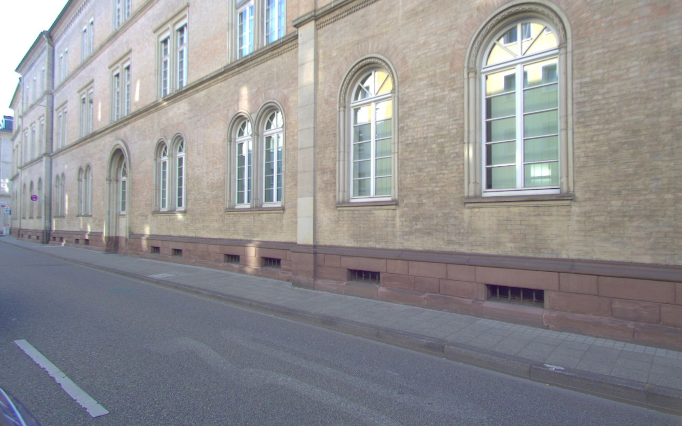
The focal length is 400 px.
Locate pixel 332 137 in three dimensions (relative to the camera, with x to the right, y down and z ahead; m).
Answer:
(-0.18, -1.55, 8.53)

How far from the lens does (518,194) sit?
5933 mm

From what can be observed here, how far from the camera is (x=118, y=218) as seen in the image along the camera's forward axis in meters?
19.4

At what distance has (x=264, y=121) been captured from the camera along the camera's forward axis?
11.1m

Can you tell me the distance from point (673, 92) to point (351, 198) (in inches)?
208

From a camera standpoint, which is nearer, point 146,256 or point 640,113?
point 640,113

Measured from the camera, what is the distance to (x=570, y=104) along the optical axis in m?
5.43

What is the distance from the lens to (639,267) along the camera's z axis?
194 inches

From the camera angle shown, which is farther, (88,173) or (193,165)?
(88,173)

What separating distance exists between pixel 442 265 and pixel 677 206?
10.1ft

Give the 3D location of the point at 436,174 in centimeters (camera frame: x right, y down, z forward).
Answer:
(161, -63, 685)

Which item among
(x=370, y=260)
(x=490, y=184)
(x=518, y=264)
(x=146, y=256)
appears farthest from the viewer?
(x=146, y=256)

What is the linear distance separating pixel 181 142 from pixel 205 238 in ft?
13.3

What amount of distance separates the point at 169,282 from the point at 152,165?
23.7ft

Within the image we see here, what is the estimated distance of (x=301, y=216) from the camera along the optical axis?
904cm

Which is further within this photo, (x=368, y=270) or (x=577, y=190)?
(x=368, y=270)

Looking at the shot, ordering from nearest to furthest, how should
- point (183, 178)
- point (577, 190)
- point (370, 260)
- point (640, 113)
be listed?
point (640, 113), point (577, 190), point (370, 260), point (183, 178)

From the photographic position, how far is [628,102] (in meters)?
5.06

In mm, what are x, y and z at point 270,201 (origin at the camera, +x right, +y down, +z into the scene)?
(-1977, -332, 11323)

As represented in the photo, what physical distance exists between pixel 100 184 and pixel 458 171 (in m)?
19.5

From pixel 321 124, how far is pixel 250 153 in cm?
304

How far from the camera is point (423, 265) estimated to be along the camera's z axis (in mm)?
6882

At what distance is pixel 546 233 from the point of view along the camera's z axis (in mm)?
5692
